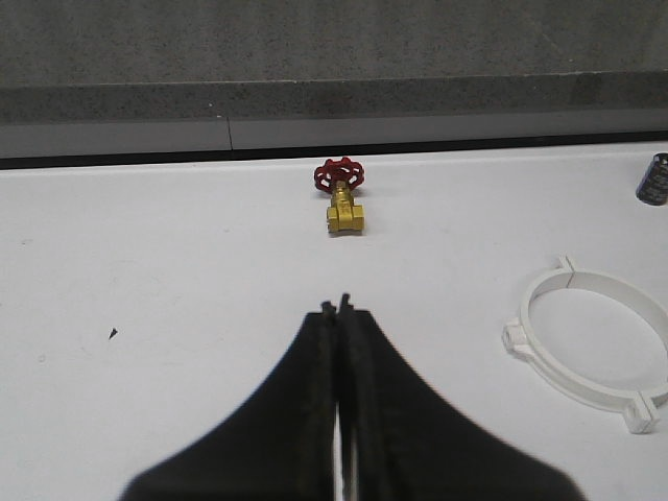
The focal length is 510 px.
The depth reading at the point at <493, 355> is 39.8 cm.
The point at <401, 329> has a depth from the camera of 41.5 cm.
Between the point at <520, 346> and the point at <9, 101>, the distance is 52.8 cm.
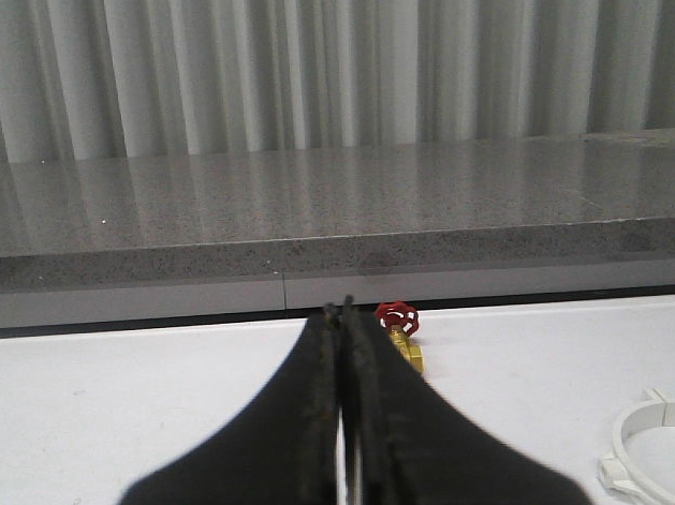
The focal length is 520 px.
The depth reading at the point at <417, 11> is 100.8 cm.
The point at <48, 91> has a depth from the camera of 109.5 cm.
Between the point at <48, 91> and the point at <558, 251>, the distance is 104.5 cm.
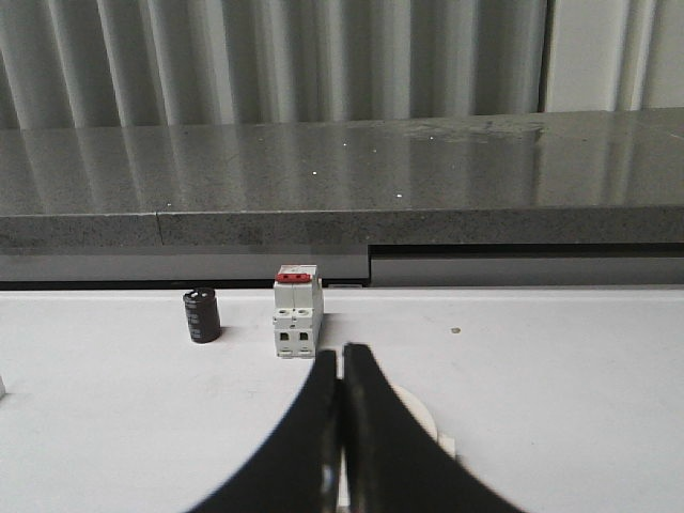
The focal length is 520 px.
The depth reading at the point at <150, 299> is 59.7 cm.
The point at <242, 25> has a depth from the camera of 104.6 cm.
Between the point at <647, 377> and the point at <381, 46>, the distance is 80.2 cm.
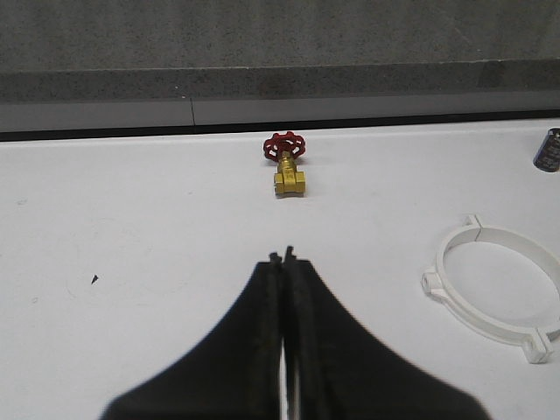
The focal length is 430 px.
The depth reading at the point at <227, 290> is 40.1 cm.
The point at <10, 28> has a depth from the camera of 59.3 cm.
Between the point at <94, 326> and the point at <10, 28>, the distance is 45.7 cm.
